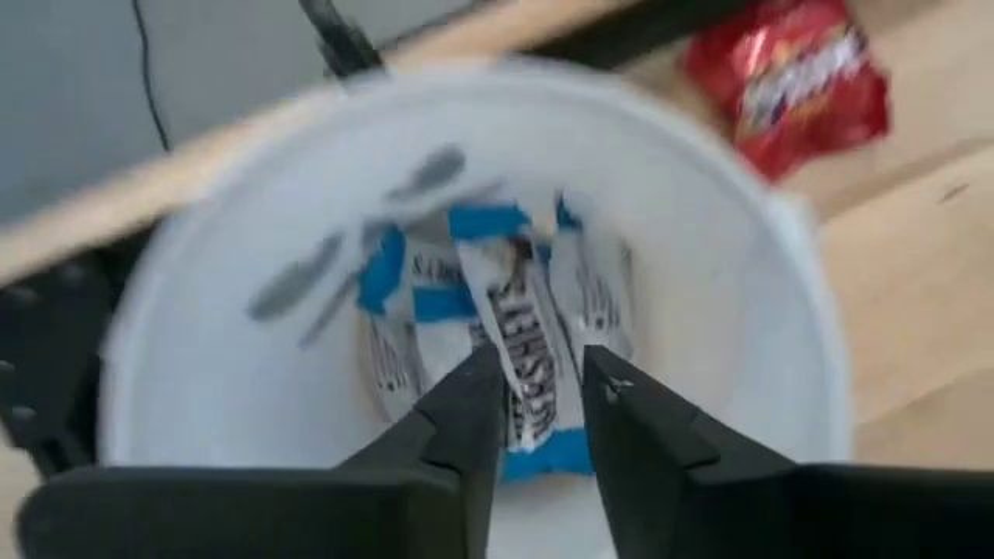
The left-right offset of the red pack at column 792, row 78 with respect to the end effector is 10.5 cm right.
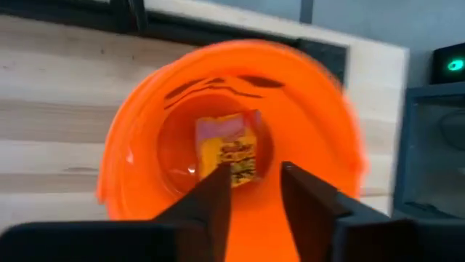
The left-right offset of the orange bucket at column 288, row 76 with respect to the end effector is 2.1 cm right.
